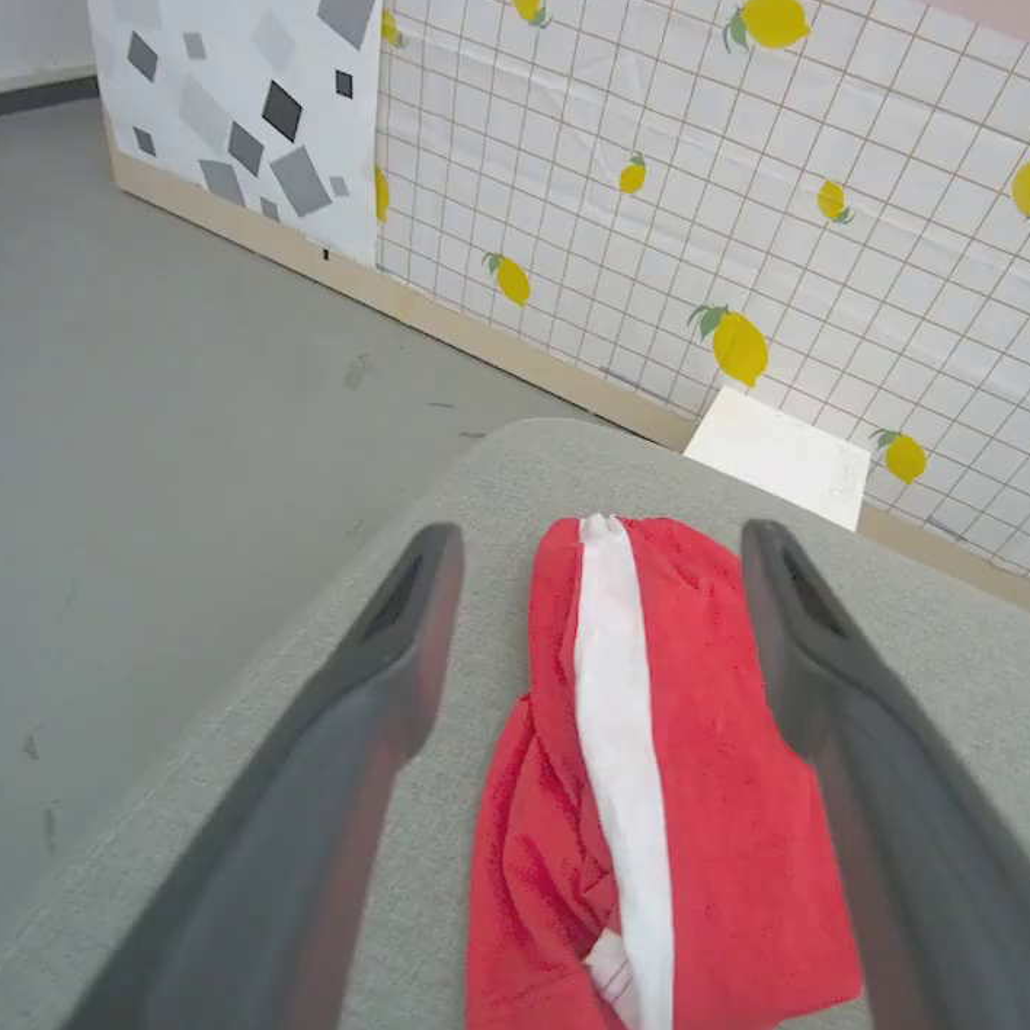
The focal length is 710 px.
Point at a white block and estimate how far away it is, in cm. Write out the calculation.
Position in the image: (780, 460)
Edge pixels: (703, 419), (864, 491)
Size in the image = √((864 − 703)² + (491 − 419)²) = 176 px
Actual size ≈ 21.7 cm
Distance = focal length × actual size / size in the image = 710 × 21.7 / 176 = 87.5 cm
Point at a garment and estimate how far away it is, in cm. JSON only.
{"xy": [661, 811], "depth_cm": 24.5}
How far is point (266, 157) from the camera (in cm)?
107.3
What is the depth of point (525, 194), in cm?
93.1
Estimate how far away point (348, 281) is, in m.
1.15
